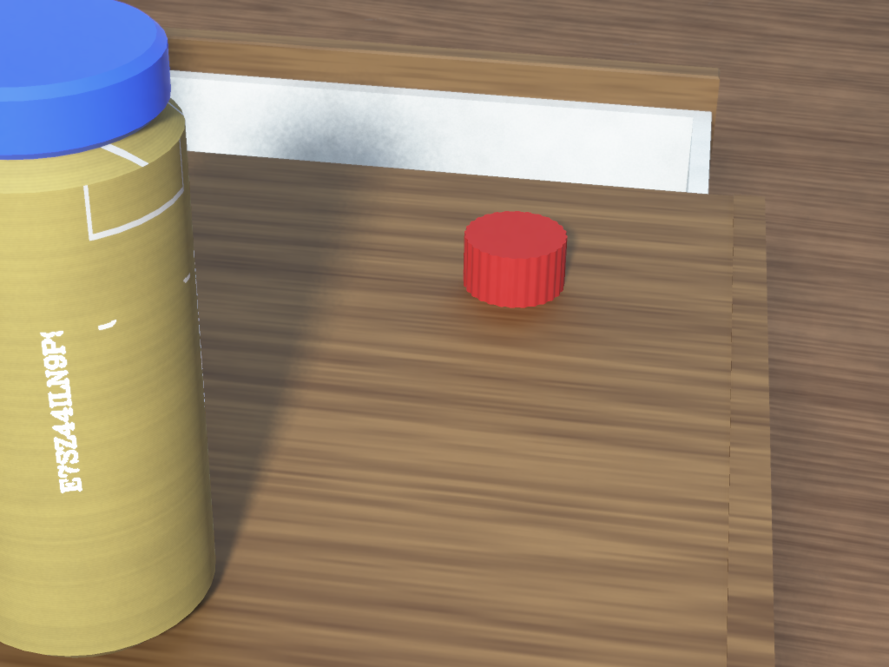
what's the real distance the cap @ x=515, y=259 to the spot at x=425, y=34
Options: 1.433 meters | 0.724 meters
1.433 meters
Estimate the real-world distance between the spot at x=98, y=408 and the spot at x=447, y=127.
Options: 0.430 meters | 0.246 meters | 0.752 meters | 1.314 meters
0.430 meters
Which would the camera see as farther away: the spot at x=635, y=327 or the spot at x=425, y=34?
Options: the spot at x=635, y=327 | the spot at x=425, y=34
the spot at x=425, y=34
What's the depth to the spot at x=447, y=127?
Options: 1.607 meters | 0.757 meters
0.757 meters
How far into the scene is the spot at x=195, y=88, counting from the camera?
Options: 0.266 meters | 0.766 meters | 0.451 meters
0.766 meters
